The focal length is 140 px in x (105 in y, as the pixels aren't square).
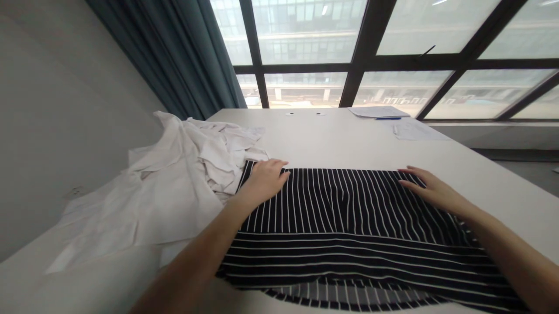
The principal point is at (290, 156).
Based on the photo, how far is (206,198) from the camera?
1.020 feet

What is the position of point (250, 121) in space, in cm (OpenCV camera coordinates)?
(-23.8, -28.1, 81.7)

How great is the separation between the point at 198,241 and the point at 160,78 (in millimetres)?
1454

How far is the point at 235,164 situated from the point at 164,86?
1.235 metres

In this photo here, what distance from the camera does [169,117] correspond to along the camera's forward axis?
47.0cm

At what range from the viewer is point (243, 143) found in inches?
19.91

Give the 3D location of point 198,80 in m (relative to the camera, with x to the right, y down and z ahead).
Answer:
(-0.703, -0.772, 1.035)

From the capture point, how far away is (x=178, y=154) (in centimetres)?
43.5

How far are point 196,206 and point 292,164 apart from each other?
0.286 metres

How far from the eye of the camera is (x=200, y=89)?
1.081 meters

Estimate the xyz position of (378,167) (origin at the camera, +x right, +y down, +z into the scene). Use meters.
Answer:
(0.276, 0.045, 0.428)

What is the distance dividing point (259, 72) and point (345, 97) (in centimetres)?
80.0

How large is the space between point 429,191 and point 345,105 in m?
1.314

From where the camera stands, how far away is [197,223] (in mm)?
282

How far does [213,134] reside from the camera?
0.472m

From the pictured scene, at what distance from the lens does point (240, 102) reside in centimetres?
119.2

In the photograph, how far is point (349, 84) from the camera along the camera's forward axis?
117.2 centimetres
